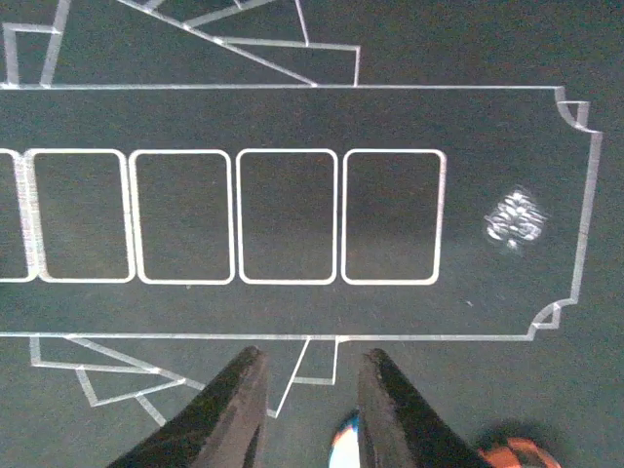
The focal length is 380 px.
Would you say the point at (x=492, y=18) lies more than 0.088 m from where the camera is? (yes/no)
Yes.
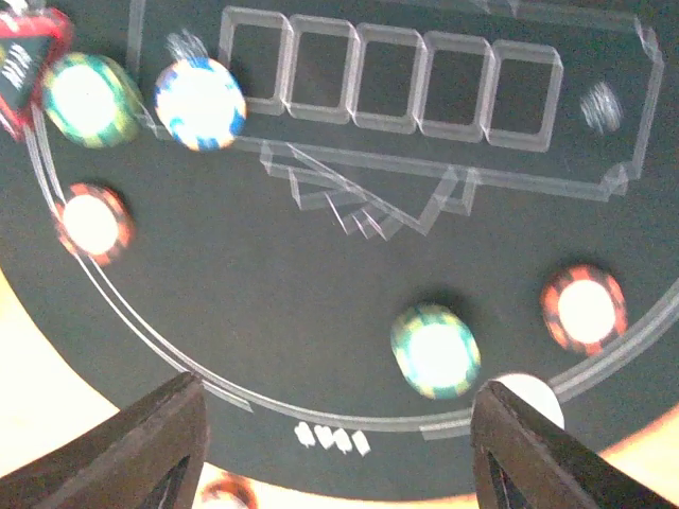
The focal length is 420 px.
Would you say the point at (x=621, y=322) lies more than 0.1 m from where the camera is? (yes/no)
Yes.
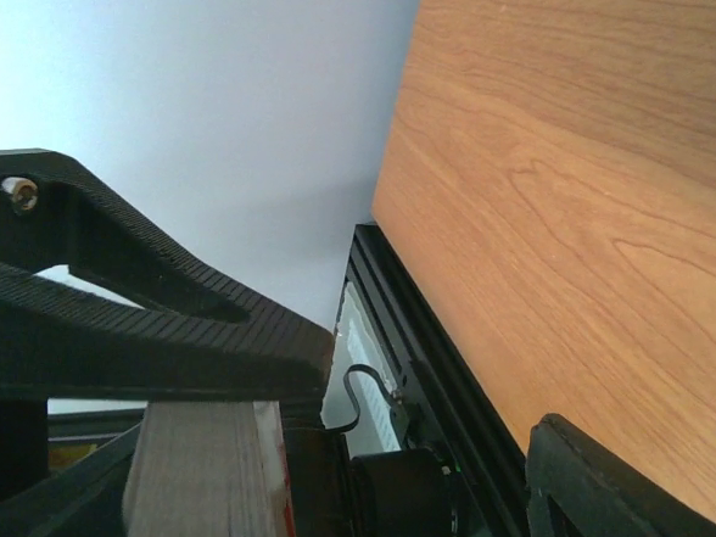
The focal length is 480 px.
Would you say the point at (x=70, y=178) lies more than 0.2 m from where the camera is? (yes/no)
No.
